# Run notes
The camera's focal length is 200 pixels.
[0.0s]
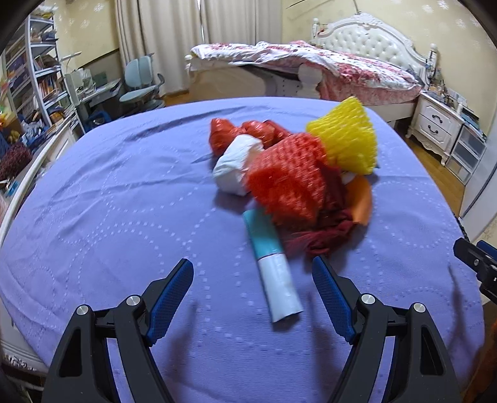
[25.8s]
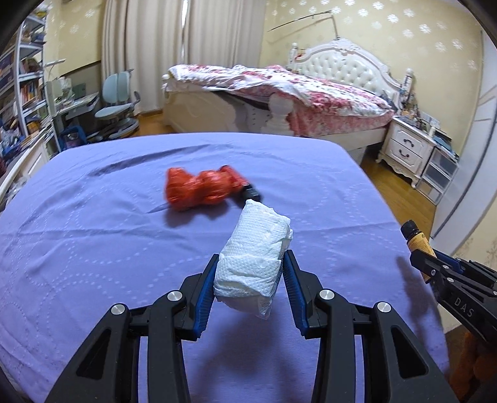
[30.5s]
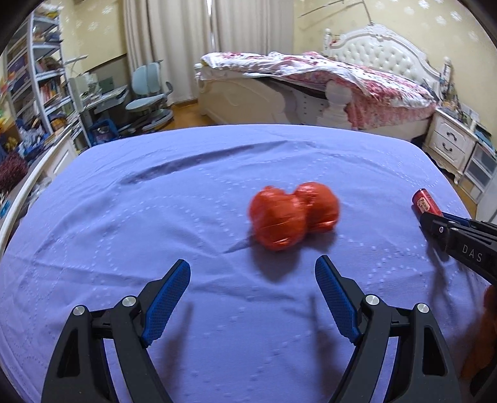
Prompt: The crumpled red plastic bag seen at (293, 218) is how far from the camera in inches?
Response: 5.0 inches

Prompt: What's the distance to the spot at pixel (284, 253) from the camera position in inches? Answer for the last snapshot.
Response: 5.7 inches

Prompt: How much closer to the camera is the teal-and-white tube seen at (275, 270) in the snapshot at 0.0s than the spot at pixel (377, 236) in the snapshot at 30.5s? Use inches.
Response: 0.9 inches

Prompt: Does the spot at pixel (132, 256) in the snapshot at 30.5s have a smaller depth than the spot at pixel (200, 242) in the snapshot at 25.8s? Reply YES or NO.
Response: YES

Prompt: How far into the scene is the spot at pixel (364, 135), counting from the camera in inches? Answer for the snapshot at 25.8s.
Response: 51.5 inches

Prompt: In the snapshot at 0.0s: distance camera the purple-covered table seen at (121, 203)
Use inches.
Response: 7.5 inches

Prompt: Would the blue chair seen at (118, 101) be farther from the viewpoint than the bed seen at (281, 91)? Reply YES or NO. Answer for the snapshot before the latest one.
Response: YES

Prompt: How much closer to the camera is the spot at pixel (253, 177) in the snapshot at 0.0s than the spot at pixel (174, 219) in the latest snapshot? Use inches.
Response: 1.5 inches

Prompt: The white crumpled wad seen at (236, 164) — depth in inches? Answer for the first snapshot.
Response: 6.5 inches

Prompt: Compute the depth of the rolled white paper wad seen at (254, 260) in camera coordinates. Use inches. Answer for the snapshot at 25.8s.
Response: 3.7 inches

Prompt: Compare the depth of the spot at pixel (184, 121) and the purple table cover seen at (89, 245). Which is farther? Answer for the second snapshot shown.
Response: The spot at pixel (184, 121)

